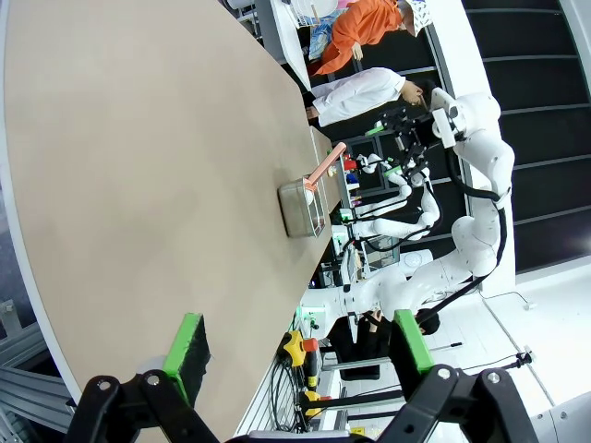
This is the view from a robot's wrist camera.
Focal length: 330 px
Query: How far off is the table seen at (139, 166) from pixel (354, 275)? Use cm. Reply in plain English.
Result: ~266 cm
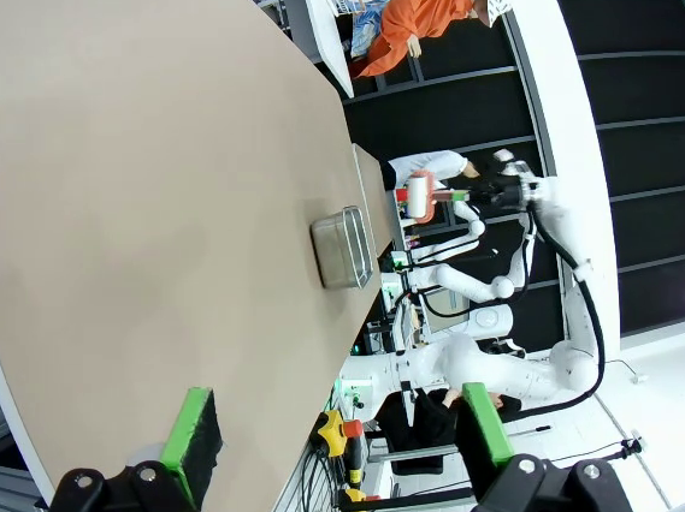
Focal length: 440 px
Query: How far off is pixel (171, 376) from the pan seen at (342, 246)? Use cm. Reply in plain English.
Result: ~39 cm
